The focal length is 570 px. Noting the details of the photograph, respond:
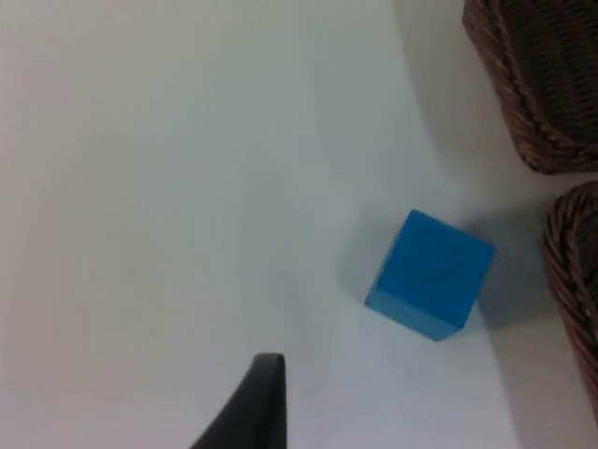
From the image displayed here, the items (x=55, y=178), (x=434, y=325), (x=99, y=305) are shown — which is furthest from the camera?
(x=55, y=178)

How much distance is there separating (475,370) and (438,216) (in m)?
0.095

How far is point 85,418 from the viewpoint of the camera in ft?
1.029

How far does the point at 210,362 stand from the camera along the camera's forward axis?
1.066 feet

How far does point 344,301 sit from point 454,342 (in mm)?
67

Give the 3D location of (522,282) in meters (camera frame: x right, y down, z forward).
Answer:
(0.132, 0.028, 0.346)

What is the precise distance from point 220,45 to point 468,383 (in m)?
0.270

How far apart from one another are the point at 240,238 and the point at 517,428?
190mm

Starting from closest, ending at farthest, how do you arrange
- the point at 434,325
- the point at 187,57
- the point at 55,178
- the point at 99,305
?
the point at 434,325 < the point at 99,305 < the point at 55,178 < the point at 187,57

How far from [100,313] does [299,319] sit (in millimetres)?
115

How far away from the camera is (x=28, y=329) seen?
0.328 metres

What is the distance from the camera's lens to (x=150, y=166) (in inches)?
14.29

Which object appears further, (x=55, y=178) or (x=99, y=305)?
(x=55, y=178)

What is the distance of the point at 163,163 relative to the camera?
36.4cm

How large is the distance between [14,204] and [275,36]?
0.660 feet

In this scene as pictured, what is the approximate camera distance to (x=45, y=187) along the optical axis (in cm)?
35.6

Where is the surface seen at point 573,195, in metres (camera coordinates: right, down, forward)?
(0.139, -0.020, 0.297)

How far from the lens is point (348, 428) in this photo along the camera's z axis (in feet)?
1.037

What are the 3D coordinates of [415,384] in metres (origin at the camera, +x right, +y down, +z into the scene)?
(0.064, 0.084, 0.325)

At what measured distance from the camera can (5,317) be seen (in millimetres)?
330

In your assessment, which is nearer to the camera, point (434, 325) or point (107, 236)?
point (434, 325)

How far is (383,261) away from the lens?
1.057ft

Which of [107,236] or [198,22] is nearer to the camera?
[107,236]
